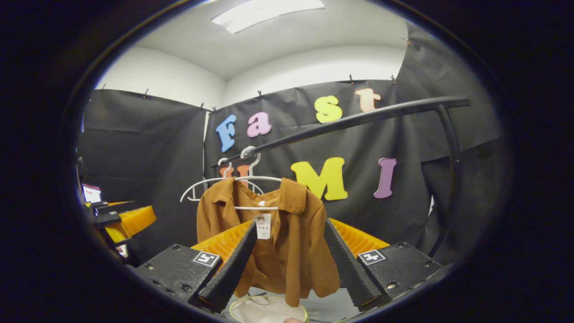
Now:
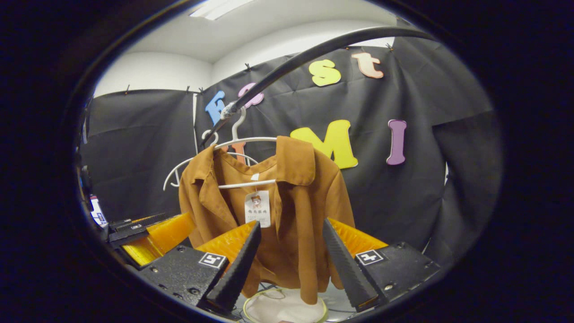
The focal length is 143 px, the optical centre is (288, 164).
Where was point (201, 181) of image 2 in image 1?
[223, 203]
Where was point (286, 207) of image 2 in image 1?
[283, 226]
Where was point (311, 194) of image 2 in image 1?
[301, 219]
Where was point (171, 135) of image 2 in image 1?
[182, 149]
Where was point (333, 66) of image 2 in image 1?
[337, 103]
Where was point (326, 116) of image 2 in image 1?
[324, 152]
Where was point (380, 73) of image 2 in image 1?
[378, 111]
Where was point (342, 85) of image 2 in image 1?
[342, 123]
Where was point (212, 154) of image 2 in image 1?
[232, 184]
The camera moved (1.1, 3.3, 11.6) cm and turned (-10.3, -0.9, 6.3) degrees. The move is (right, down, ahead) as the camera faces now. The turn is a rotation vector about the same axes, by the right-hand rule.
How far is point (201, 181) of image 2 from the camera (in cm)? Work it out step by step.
Same point in image 1: (223, 203)
Lens distortion: too large to triangulate
Depth by eye ≈ 25.5 cm
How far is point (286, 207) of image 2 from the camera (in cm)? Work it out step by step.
Same point in image 1: (283, 226)
Lens distortion: too large to triangulate
Depth by eye ≈ 24.8 cm
